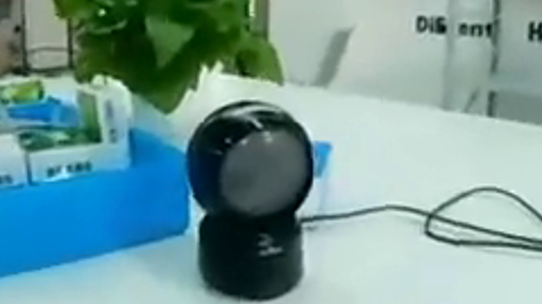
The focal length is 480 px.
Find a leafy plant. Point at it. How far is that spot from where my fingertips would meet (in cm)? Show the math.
Where the fingertips would meet: pixel (299, 298), depth: about 12.8 cm
Leafy plant: pixel (153, 23), depth: about 63.8 cm
Forward = object depth - fingertip depth = 63.8 - 12.8 = 51.0 cm
Right of the fingertips: about -15.6 cm
Down from the fingertips: about -16.2 cm
Total distance = sqrt(forward^2 + right^2 + down^2) = sqrt(51.0^2 + (-15.6)^2 + (-16.2)^2) = 55.7 cm
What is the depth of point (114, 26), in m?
0.637
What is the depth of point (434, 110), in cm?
100.0
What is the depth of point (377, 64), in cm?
303.6
